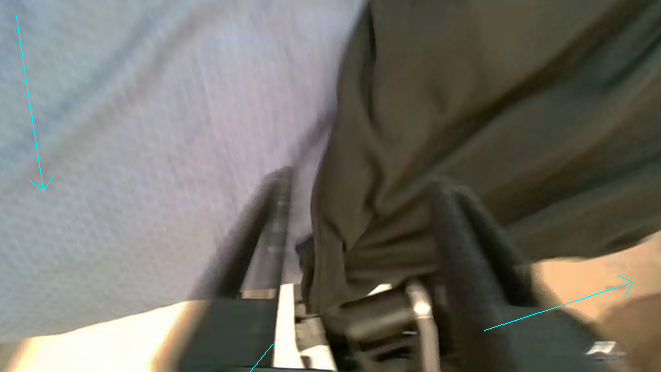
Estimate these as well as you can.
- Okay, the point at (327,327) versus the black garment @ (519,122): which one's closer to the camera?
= black garment @ (519,122)
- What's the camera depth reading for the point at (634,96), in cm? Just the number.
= 22.6
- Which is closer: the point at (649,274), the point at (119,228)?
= point at (119,228)
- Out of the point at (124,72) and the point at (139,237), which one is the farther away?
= point at (139,237)
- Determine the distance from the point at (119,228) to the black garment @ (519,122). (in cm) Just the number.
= 24.7
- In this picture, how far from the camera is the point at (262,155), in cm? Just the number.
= 23.7
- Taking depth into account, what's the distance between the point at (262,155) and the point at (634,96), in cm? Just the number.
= 21.7
